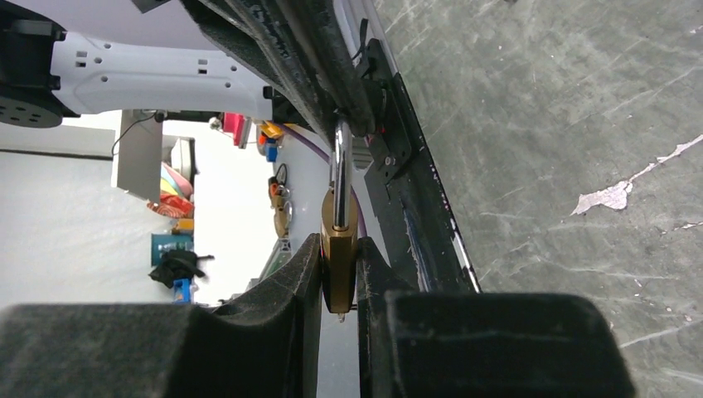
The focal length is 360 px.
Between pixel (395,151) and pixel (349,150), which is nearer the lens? pixel (349,150)
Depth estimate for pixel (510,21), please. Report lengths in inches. 11.4 in
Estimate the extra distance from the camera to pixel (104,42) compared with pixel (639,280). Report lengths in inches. 5.6 in
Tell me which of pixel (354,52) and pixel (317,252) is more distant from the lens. pixel (354,52)
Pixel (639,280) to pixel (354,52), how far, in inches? 18.5 in
